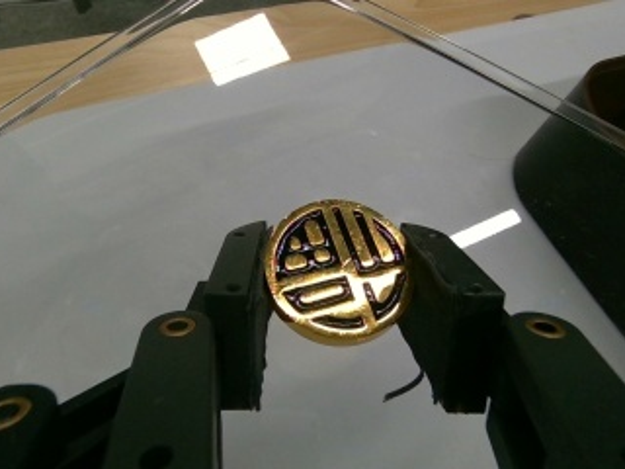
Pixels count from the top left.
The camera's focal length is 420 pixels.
[request] What depth does the camera see pixel (x=532, y=286) at?
[reply] ~8.9 inches.
[request] Tell me how far into the scene pixel (x=514, y=405) sits, measured from the camera.
[reply] ~2.7 inches.
[request] Which one's nearer, pixel (x=393, y=30) or pixel (x=36, y=186)?
[reply] Pixel (x=36, y=186).
[request] For pixel (x=616, y=45) and pixel (x=145, y=184), whose distance to the camera is larger?
[reply] Pixel (x=616, y=45).
